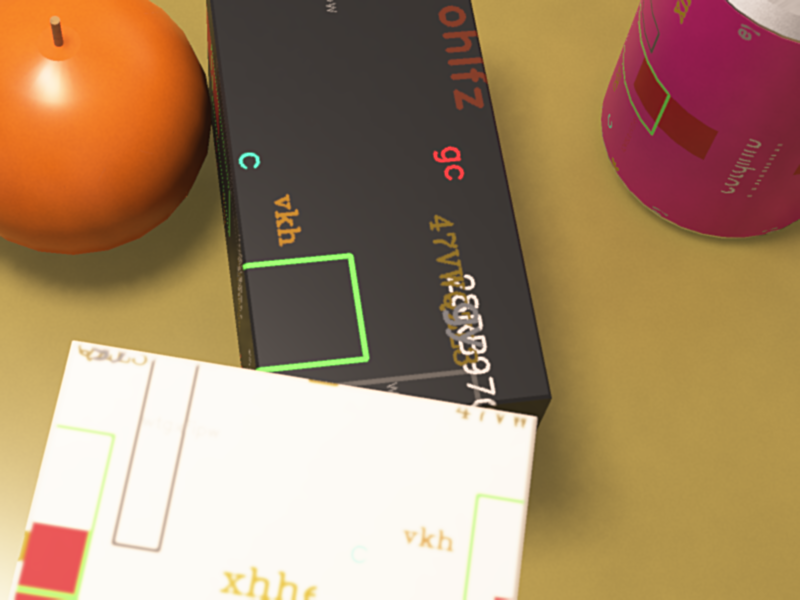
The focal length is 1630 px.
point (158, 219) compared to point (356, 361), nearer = Point (356, 361).
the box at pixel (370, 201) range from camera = 406 millimetres.
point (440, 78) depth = 423 millimetres.
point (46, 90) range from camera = 414 millimetres.
